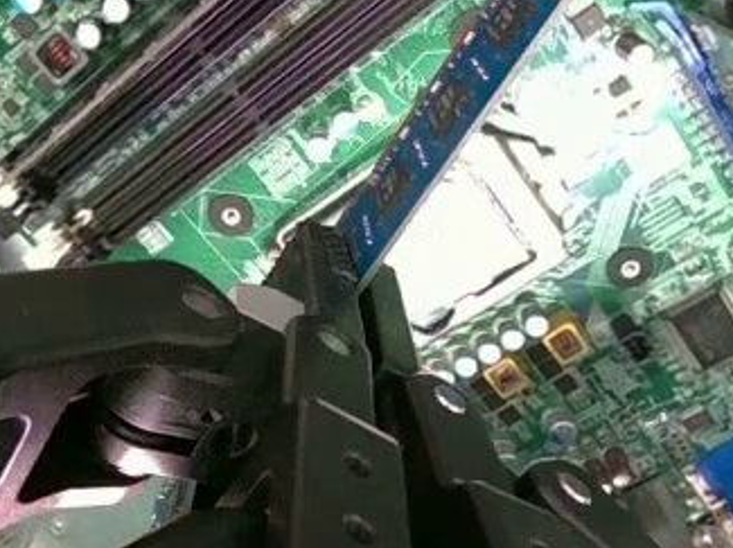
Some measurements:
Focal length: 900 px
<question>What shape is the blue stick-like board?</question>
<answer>It is a long, thin rectangle.</answer>
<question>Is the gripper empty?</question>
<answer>No, it isn't.</answer>
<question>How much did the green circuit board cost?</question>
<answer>The photo doesn't show what the circuit board cost, so I can't tell.</answer>
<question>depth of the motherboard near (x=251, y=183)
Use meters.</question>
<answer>Around 0.234 m</answer>
